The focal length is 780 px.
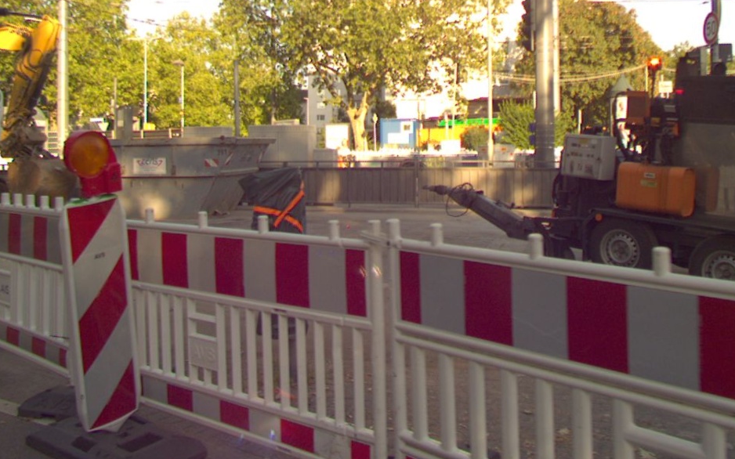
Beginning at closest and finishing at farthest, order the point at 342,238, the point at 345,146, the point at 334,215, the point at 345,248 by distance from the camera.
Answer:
the point at 345,248
the point at 342,238
the point at 334,215
the point at 345,146

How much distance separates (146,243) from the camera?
11.6 meters

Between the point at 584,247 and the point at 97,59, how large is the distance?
60.7 m

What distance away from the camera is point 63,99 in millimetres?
29745

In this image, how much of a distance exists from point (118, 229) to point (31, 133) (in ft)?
13.2

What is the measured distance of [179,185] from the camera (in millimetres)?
14701

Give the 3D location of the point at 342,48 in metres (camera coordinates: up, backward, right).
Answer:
(9.59, -42.05, -1.35)

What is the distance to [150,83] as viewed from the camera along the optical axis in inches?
2544

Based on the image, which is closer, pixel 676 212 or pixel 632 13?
pixel 676 212

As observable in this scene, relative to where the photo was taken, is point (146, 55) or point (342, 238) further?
point (146, 55)

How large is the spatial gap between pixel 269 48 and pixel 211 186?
3335 centimetres

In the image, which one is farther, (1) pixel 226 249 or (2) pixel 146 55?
(2) pixel 146 55

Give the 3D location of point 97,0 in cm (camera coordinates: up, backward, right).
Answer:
(1743, -5979, -2121)

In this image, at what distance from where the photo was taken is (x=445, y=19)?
154 feet

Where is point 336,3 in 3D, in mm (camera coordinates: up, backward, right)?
(11892, -41353, -1670)

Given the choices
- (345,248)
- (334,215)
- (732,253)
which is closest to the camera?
(732,253)

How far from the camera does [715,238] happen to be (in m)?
6.64

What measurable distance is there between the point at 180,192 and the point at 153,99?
65292 mm

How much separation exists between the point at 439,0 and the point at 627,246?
129 ft

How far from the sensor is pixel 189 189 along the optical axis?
48.1 ft

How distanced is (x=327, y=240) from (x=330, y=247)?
0.70 meters

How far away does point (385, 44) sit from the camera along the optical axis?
1695 inches

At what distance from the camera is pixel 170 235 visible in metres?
12.5
